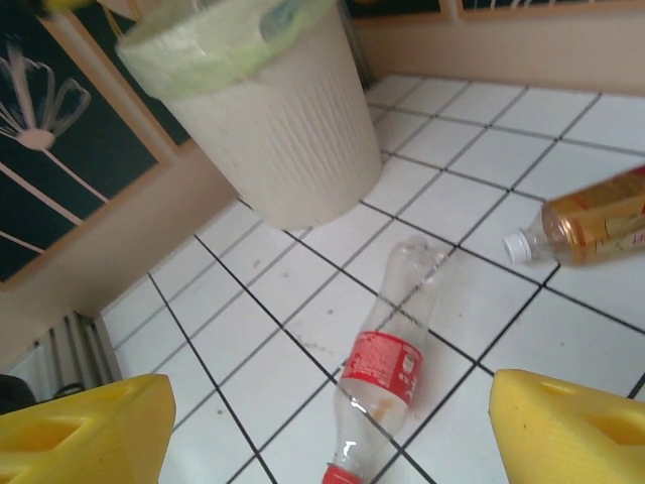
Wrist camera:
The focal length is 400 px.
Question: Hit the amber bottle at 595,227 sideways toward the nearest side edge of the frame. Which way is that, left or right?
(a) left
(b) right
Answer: b

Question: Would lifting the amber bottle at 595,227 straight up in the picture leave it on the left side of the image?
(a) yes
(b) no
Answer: b

